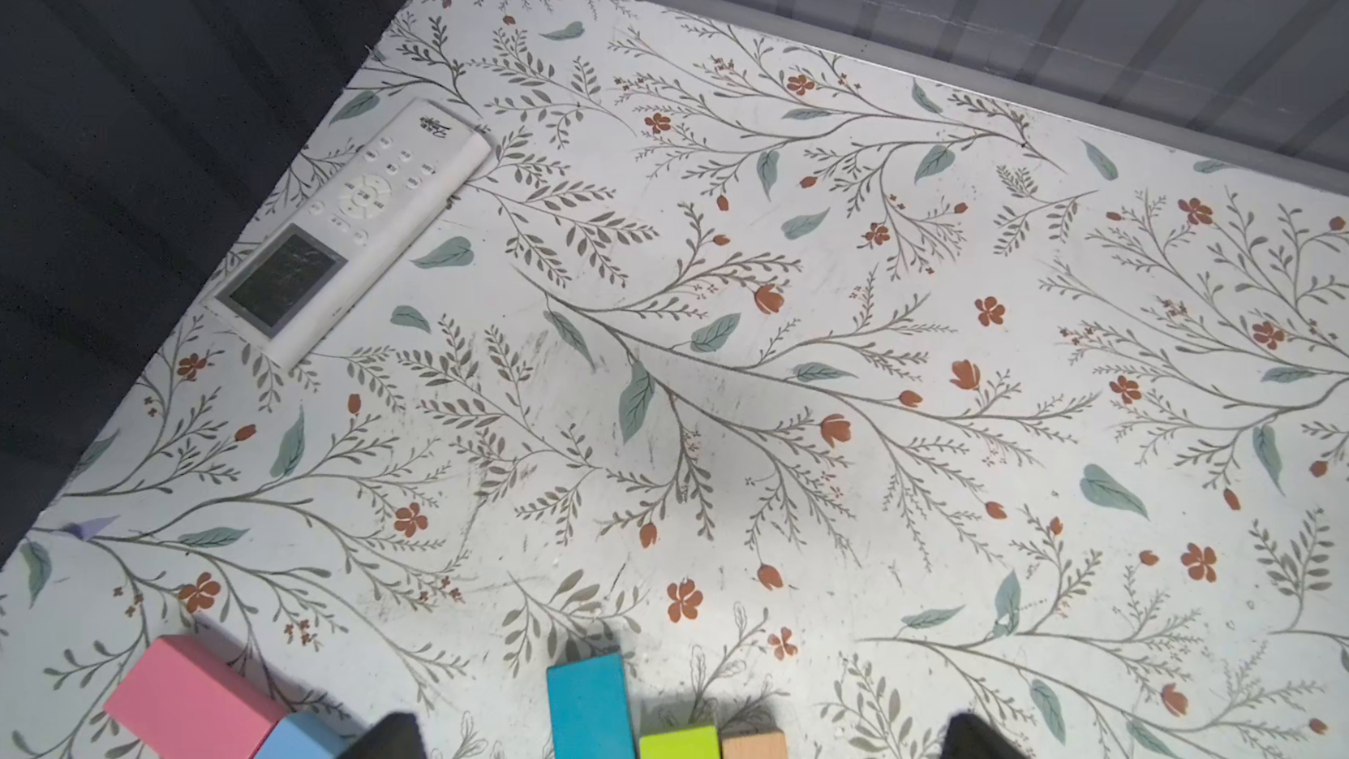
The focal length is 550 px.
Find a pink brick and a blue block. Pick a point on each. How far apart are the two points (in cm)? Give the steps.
Pink brick: at (185, 703), depth ~ 20.7 cm
Blue block: at (590, 713), depth ~ 21.1 cm
Offset in the image plane ~ 15.4 cm
Depth offset = 21.1 - 20.7 = 0.4 cm
Total distance = sqrt(offset in the image plane**2 + depth offset**2) = sqrt(15.4**2 + 0.4**2) = 15.4 cm
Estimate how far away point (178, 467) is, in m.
0.252
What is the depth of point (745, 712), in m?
0.226
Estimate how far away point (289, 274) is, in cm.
26.7
